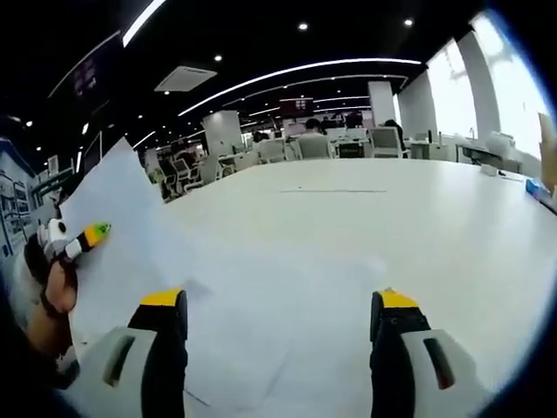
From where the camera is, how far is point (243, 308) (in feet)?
0.531

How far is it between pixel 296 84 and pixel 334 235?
568.1 centimetres

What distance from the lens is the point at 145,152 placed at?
4.437 metres

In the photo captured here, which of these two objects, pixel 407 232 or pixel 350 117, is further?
pixel 350 117

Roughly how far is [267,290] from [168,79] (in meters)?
3.556

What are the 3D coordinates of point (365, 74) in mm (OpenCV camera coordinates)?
(2413, -3789, 3589)

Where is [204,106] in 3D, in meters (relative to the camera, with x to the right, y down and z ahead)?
(-2.233, -3.134, 4.521)

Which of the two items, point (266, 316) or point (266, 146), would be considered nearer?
point (266, 316)

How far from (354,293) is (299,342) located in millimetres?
72

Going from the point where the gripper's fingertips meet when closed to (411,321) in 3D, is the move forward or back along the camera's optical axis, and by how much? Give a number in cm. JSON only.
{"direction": "back", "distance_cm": 6.8}

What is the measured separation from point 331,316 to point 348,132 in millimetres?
3653

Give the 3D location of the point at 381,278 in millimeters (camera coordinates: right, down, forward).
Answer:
(109, 71, 164)

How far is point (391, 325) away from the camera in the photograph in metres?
0.062

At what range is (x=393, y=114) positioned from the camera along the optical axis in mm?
4018

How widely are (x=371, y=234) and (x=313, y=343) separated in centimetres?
18.1

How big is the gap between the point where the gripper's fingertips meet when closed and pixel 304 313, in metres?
0.044

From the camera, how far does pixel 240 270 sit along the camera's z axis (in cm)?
22.1

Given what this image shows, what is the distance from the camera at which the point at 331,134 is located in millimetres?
3275

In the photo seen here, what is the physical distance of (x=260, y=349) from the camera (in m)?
0.117

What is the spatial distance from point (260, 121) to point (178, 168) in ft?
9.225

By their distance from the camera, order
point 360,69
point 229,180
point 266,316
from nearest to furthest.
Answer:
point 266,316 → point 229,180 → point 360,69

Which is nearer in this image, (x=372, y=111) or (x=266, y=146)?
(x=266, y=146)

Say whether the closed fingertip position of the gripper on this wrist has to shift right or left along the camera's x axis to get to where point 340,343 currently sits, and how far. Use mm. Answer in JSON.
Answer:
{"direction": "right", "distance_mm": 37}

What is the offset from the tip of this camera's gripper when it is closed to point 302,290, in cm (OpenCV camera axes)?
(1.3, 2.6, 4.8)

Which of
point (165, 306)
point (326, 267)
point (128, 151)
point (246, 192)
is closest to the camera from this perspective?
point (165, 306)

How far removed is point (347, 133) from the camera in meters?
3.150

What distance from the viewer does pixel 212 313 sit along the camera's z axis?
6.19 inches
